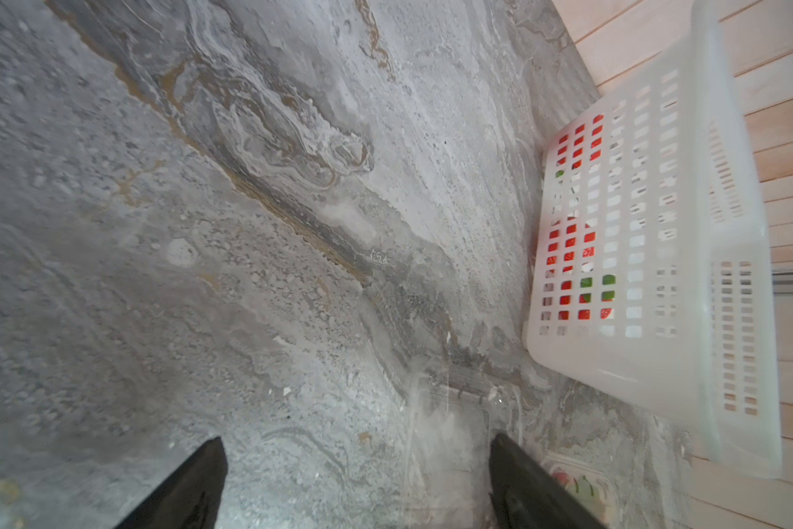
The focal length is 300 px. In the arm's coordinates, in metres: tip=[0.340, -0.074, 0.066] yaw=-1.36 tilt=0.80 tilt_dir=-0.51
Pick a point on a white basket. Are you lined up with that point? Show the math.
White basket: at (654, 245)
Going straight down, the gripper lands at: (292, 406)
Error right in the picture ≈ 0.185 m
Error up in the picture ≈ 0.074 m
Picture right, in the arm's axes = (cos(yaw), sin(yaw)) = (cos(-1.36), sin(-1.36)) = (0.209, -0.978)
Picture up, in the arm's axes = (-sin(yaw), cos(yaw)) = (0.978, 0.209)
Move = error right * picture right + error up * picture up = 0.185 * (0.209, -0.978) + 0.074 * (0.978, 0.209) = (0.111, -0.165) m
Target = tip + move = (0.340, -0.074) + (0.111, -0.165) = (0.451, -0.239) m
Length of the move = sqrt(0.111^2 + (-0.165)^2) = 0.199 m
Lined up (within 0.02 m)? 0.199 >= 0.02, so no
